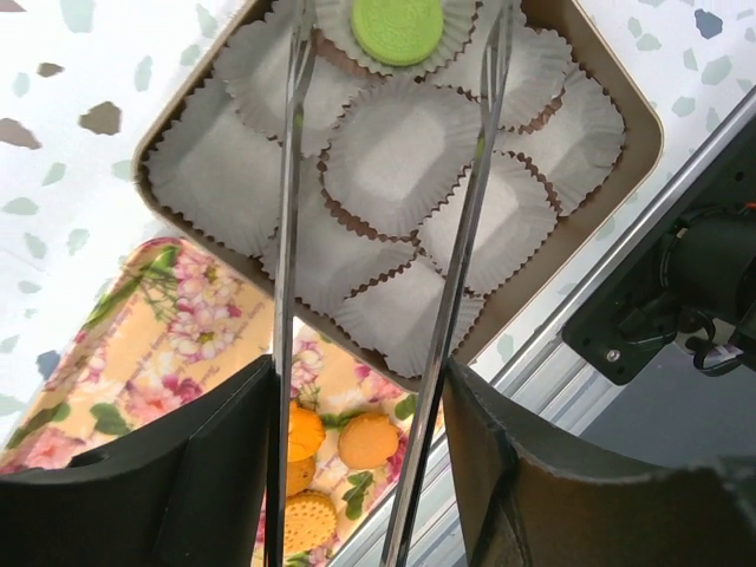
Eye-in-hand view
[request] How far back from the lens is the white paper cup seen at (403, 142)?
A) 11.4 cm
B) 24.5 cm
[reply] B
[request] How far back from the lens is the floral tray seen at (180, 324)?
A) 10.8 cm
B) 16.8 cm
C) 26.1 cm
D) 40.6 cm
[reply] C
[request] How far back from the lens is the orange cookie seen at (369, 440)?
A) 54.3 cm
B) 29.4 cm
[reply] B
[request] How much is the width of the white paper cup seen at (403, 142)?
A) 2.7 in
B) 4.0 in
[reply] A
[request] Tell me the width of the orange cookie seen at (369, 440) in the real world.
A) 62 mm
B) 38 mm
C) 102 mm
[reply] B
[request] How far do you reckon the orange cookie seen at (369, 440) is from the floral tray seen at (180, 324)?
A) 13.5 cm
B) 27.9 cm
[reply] A
